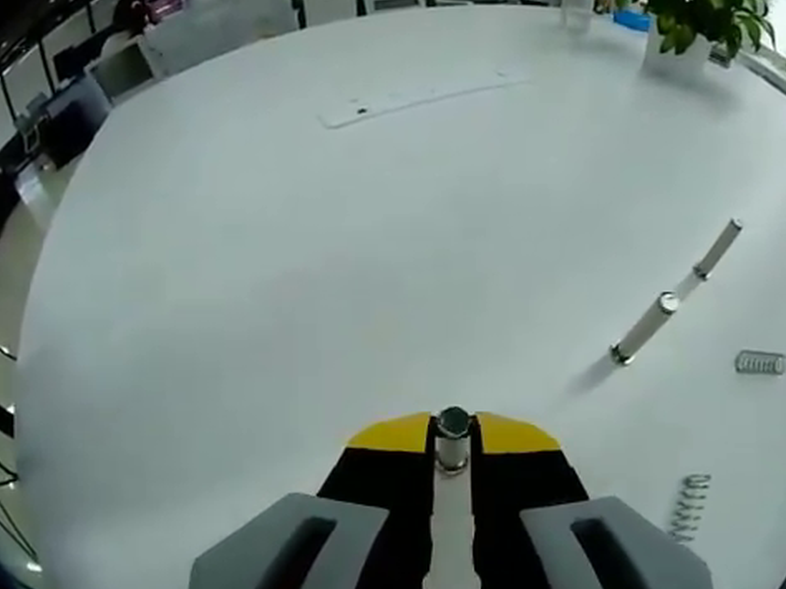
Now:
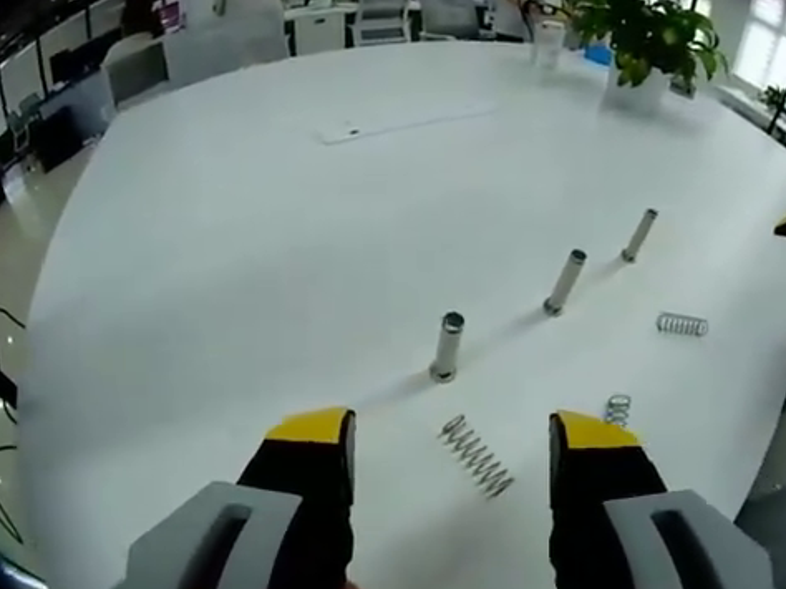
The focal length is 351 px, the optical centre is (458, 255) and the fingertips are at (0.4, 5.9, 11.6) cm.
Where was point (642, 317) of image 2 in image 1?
[719, 355]
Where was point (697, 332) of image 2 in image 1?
[774, 370]
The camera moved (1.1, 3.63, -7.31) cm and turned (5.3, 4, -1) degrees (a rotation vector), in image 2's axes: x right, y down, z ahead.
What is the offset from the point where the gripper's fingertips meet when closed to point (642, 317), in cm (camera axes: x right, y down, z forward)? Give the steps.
In image 1: (719, 355)
Lens distortion: too large to triangulate
Estimated depth ≈ 26.5 cm
Right of the camera ≈ 15.6 cm
Down from the camera ≈ 5.3 cm
From the fingertips = (right, down, depth) - fingertips = (15.6, 5.3, 26.5) - (0.4, 5.9, 11.6) = (15.2, -0.6, 14.9) cm
Between the fingers? no
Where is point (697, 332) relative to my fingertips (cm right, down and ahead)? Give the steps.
In image 1: (774, 370)
Lens distortion: too large to triangulate
Estimated depth ≈ 25.5 cm
Right of the camera ≈ 21.3 cm
Down from the camera ≈ 6.9 cm
From the fingertips = (right, down, depth) - fingertips = (21.3, 6.9, 25.5) - (0.4, 5.9, 11.6) = (20.9, 1.0, 13.9) cm
Between the fingers? no
